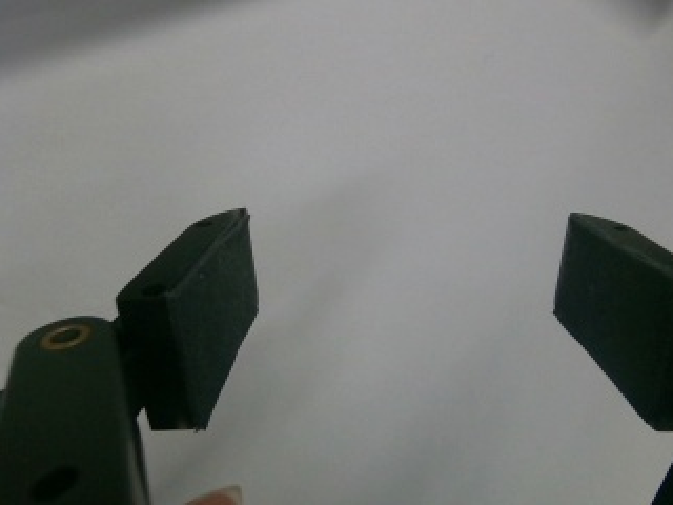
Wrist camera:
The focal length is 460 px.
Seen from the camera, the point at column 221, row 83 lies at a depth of 7.2 in.
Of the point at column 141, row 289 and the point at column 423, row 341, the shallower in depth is the point at column 141, row 289.
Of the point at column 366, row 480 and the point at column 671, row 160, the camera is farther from the point at column 671, row 160.
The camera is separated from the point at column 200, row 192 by 6.4 in.
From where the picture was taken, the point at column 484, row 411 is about 6.4 in away.
